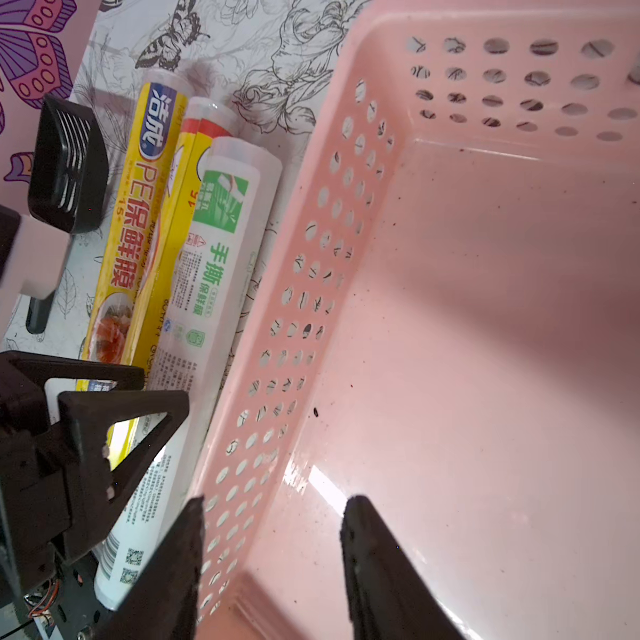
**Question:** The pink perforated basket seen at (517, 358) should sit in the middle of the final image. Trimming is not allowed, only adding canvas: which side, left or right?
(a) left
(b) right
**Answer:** b

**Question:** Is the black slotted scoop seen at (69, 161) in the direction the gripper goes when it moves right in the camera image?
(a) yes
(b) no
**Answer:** b

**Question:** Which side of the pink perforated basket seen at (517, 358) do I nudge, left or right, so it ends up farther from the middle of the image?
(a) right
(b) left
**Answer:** b

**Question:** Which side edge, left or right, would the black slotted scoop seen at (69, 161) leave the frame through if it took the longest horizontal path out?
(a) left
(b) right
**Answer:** b

